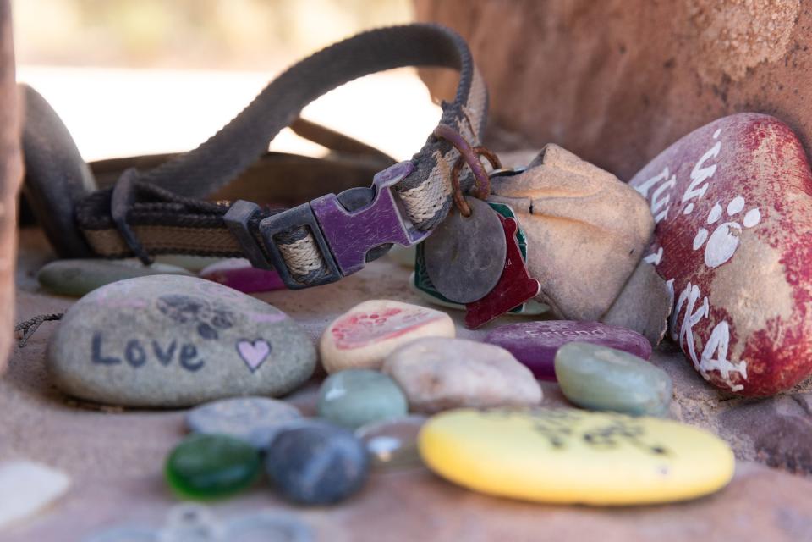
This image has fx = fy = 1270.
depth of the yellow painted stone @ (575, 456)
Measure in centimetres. 29.6 centimetres
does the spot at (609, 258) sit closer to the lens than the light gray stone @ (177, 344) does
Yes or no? no
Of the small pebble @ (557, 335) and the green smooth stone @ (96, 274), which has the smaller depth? the small pebble
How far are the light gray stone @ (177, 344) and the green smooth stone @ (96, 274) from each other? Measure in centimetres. 13.2 centimetres
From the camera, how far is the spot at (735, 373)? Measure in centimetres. 36.4 centimetres
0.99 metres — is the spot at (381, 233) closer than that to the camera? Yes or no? yes
